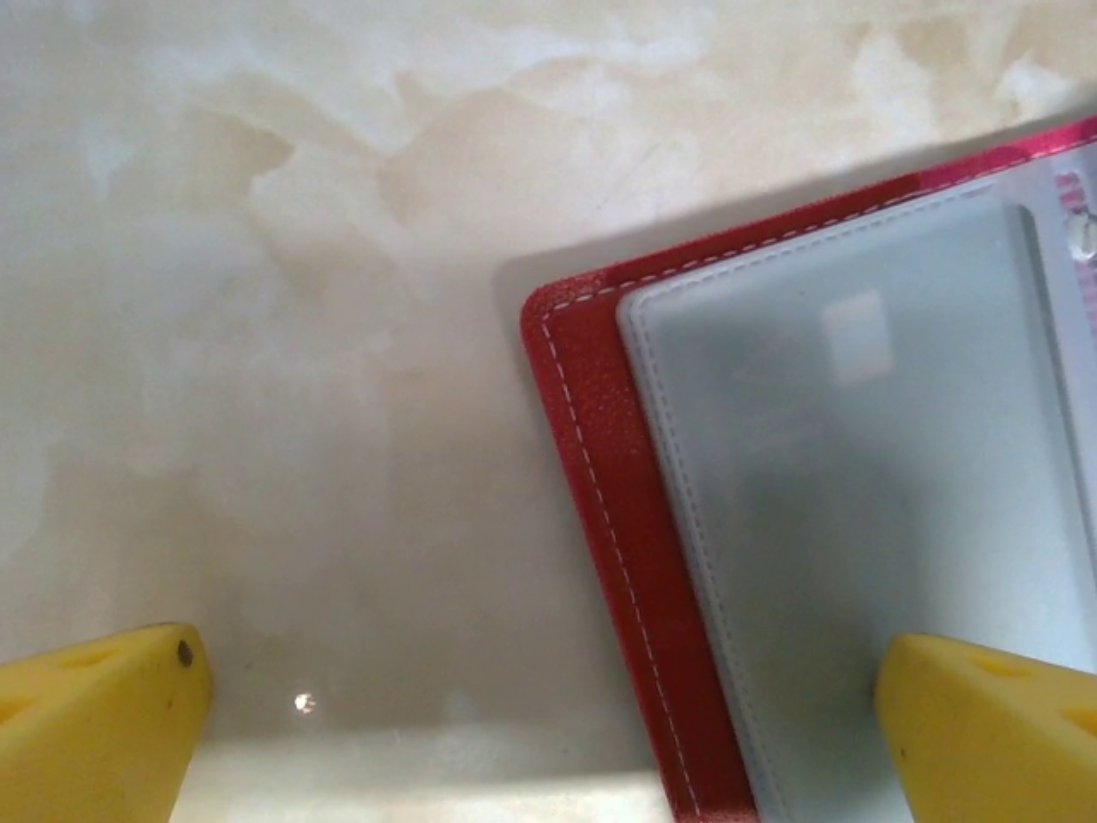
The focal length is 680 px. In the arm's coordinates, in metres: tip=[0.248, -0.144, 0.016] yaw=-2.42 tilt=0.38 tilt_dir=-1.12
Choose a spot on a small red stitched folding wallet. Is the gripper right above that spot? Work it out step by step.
Small red stitched folding wallet: at (820, 410)
Spot straight below the gripper: (538, 645)
Error right in the image ≈ 0.039 m
Error up in the image ≈ 0.035 m
Image right, in the arm's axes = (cos(yaw), sin(yaw)) = (cos(-2.42), sin(-2.42)) = (-0.751, -0.661)
Image up, in the arm's axes = (-sin(yaw), cos(yaw)) = (0.661, -0.751)
Move = error right × image right + error up × image up = 0.039 × (-0.751, -0.661) + 0.035 × (0.661, -0.751) = (-0.006, -0.052) m
Goal = tip + move = (0.248, -0.144) + (-0.006, -0.052) = (0.242, -0.196) m
Length of the move = √((-0.006)² + (-0.052)²) = 0.052 m
Lined up (within 0.02 m)? 0.052 ≥ 0.02, so no
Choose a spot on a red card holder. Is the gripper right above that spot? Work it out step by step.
Red card holder: at (569, 318)
Spot straight below the gripper: (538, 645)
Error right in the image ≈ 0.004 m
Error up in the image ≈ 0.047 m
Image right, in the arm's axes = (cos(yaw), sin(yaw)) = (cos(-2.42), sin(-2.42)) = (-0.751, -0.661)
Image up, in the arm's axes = (-sin(yaw), cos(yaw)) = (0.661, -0.751)
Move = error right × image right + error up × image up = 0.004 × (-0.751, -0.661) + 0.047 × (0.661, -0.751) = (0.028, -0.038) m
Goal = tip + move = (0.248, -0.144) + (0.028, -0.038) = (0.276, -0.182) m
Length of the move = √(0.028² + (-0.038)²) = 0.047 m
Lined up (within 0.02 m)? 0.047 ≥ 0.02, so no
